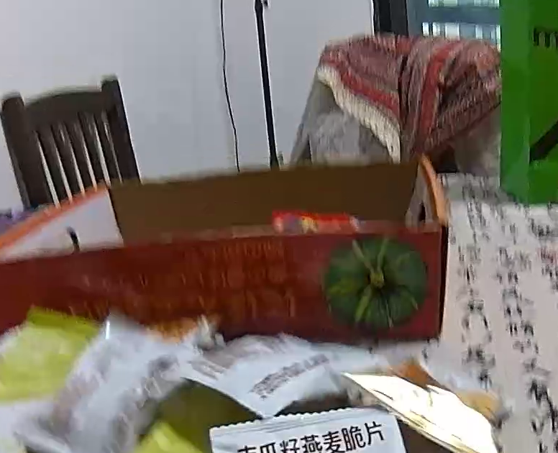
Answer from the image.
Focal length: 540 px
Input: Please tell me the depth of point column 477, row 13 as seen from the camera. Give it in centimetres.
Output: 201.3 centimetres.
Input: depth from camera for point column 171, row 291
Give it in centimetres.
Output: The depth is 31.4 centimetres.
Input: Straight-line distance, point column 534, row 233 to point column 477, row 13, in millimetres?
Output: It's about 1884 millimetres.
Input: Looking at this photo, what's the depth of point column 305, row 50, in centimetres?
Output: Maybe 186.0 centimetres.
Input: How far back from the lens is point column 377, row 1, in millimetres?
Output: It's roughly 1907 millimetres from the lens.
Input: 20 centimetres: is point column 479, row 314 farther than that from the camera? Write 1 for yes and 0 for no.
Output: 1
